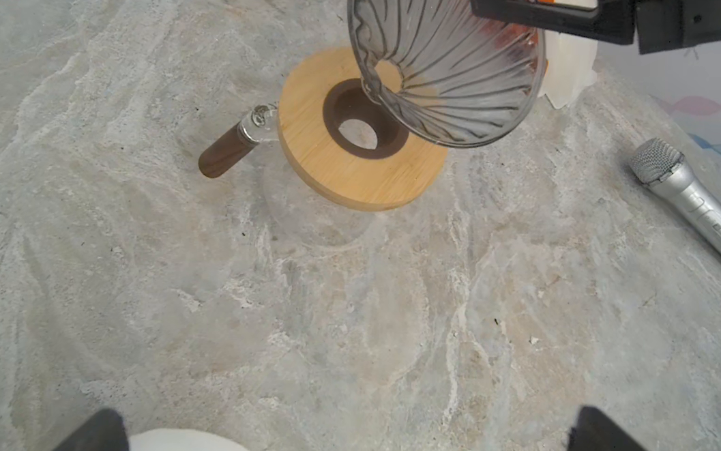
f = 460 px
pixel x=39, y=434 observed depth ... 30 cm
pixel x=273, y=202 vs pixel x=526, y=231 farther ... pixel x=526, y=231
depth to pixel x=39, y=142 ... 36 cm
